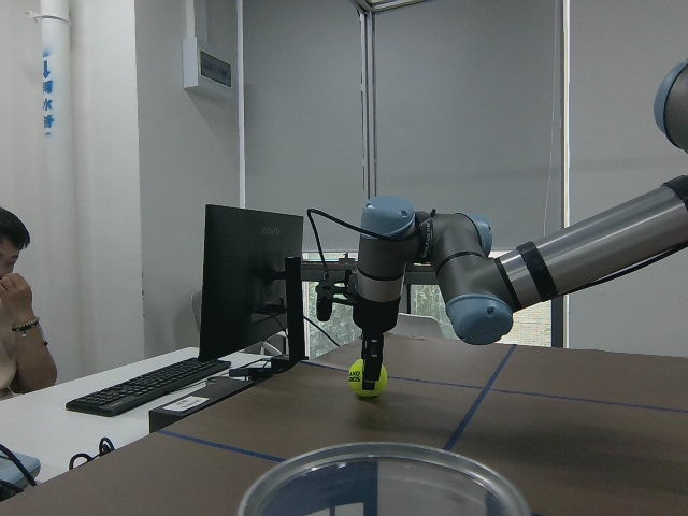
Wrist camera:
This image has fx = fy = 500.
Pixel (683, 109) sits 0.55 meters from the camera.
Looking at pixel (626, 426) and the monitor at pixel (249, 274), the one further back is the monitor at pixel (249, 274).
Pixel (626, 426) lies at a distance from pixel (538, 402) of about 0.14 meters.
The z-distance from the camera to pixel (538, 402) is 0.83 meters.
The real-world distance between the monitor at pixel (249, 274) and pixel (58, 156) is approximately 1.66 meters.
The range from the camera to pixel (141, 49) is 2.27 meters.
The 3D distance between pixel (141, 49) and pixel (122, 371) comes to 1.55 meters.
Out of pixel (58, 156) and pixel (122, 371), the one further from the camera is pixel (58, 156).
